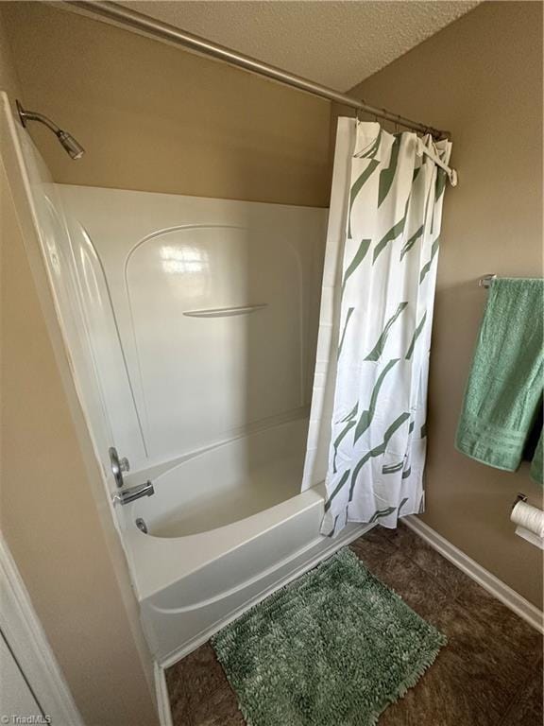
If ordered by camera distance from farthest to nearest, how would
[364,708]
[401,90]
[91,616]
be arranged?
[401,90] → [364,708] → [91,616]

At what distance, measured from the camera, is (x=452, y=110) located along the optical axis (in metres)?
1.18

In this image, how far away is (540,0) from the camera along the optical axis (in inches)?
36.1

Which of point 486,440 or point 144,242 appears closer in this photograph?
point 486,440

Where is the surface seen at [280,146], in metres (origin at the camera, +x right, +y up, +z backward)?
(0.05, 1.23, -1.66)

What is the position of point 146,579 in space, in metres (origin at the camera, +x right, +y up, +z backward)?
(-0.44, -0.76, -1.02)

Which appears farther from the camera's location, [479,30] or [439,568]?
[439,568]

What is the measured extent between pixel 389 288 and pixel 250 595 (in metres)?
1.43

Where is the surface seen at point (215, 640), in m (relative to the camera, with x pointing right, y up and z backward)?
(-0.23, -1.12, -1.18)

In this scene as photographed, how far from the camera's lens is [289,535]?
1298mm

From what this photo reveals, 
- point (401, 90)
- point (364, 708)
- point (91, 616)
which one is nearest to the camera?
point (91, 616)

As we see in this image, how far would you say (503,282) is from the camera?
103cm

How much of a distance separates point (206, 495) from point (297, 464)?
0.65 meters

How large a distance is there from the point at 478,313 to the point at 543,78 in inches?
29.9

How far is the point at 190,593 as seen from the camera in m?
1.07

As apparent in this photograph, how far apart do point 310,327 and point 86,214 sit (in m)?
1.38

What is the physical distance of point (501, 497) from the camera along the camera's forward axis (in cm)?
125

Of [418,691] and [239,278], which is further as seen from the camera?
[239,278]

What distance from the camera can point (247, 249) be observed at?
1.66 m

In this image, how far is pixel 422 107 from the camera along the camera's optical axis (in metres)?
1.28

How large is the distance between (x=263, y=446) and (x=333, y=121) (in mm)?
2088

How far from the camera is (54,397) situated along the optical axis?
1.70 ft

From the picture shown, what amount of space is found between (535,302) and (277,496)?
1576 mm
